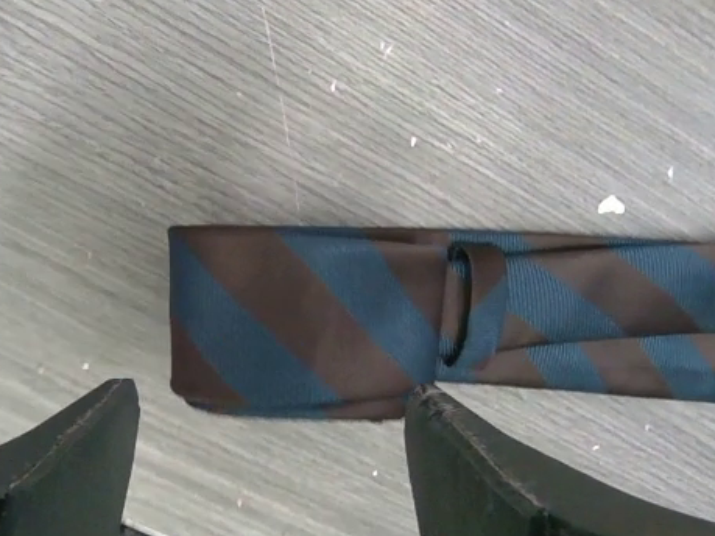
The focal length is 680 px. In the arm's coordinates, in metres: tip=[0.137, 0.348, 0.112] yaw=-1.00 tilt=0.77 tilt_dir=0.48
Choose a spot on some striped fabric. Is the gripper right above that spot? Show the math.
Striped fabric: at (327, 317)
Spot straight below the gripper: (253, 360)
Error right in the picture ≈ 0.023 m
Error up in the picture ≈ 0.013 m
Picture right, in the arm's axes = (cos(yaw), sin(yaw)) = (cos(-1.00), sin(-1.00)) = (0.540, -0.841)
Picture up, in the arm's axes = (-sin(yaw), cos(yaw)) = (0.841, 0.540)
Move = error right · picture right + error up · picture up = 0.023 · (0.540, -0.841) + 0.013 · (0.841, 0.540) = (0.023, -0.012) m
Target = tip + move = (0.137, 0.348) + (0.023, -0.012) = (0.160, 0.336) m
Length of the move = √(0.023² + (-0.012)²) = 0.026 m
Lined up (within 0.02 m)? 0.026 ≥ 0.02, so no
